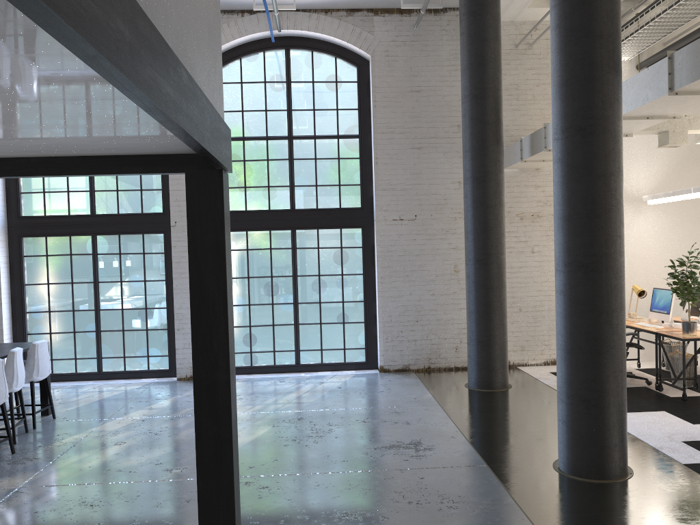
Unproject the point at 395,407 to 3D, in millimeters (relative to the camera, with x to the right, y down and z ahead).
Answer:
(530, 1584, 7067)

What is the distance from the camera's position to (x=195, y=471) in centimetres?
517

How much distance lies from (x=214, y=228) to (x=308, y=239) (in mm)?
6798

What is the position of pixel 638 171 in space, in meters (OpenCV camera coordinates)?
(4.39, -1.53, 9.24)

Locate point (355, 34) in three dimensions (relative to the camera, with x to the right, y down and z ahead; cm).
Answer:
(8, -351, 896)

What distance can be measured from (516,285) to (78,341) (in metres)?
6.72

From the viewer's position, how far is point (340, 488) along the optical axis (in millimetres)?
4700

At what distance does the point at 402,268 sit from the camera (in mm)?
9113

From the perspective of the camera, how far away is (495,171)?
304 inches

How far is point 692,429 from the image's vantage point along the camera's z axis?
5.90m

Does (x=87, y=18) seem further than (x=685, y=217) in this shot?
No

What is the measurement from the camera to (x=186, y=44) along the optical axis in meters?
1.95

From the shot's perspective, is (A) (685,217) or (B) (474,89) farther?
(A) (685,217)

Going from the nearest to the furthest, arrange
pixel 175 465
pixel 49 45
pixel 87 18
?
pixel 87 18, pixel 49 45, pixel 175 465

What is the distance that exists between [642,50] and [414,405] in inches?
241

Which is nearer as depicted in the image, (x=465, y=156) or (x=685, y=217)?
(x=465, y=156)

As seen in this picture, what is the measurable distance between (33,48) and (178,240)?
7867 millimetres

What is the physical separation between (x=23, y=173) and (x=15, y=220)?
738 cm

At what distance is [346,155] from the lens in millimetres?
9337

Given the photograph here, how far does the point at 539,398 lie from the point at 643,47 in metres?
5.26

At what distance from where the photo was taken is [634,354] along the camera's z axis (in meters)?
9.33

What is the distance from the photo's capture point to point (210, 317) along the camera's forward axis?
8.43 ft

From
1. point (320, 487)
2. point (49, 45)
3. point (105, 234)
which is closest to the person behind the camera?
point (49, 45)
